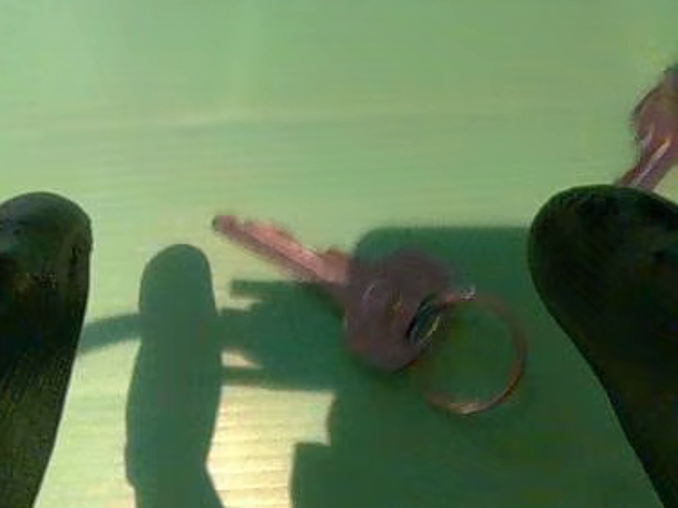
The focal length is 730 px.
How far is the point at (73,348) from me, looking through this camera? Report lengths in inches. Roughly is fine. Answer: 4 inches
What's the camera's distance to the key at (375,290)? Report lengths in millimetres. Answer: 143 millimetres
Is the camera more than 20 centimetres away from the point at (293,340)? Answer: no
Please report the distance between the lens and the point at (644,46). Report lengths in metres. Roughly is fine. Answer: 0.16 metres
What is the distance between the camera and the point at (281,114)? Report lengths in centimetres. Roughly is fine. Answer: 16 centimetres
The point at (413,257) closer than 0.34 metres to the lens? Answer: yes
